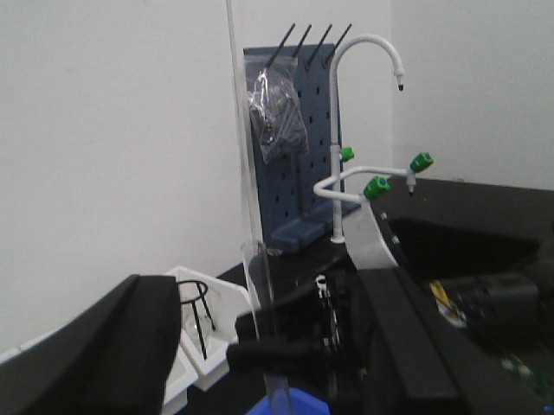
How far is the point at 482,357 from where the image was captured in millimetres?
82

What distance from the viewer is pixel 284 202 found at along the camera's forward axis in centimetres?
119.9

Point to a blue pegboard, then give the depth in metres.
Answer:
(318, 138), 1.284 metres

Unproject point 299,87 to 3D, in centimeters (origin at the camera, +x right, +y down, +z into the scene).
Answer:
(8.1, -28.8, 117.7)

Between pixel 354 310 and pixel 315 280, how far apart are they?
246mm

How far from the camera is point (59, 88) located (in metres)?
0.723

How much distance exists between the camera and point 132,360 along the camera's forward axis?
8.7 centimetres

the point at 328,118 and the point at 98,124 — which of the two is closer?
the point at 98,124

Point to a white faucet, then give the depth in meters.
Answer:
(335, 105), 1.097 meters

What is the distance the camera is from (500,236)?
1151mm

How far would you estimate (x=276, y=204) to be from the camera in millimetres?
1171

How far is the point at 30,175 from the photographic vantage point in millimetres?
703

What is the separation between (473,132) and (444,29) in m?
0.383

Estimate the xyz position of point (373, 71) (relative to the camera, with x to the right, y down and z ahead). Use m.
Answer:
(0.382, -0.444, 1.572)

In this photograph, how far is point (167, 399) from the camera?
606mm

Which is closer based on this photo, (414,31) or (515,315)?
(515,315)

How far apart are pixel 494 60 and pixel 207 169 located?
1081mm

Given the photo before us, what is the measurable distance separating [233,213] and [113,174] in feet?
1.156

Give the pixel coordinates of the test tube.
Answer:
(255, 277)

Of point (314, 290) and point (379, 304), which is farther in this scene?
point (314, 290)
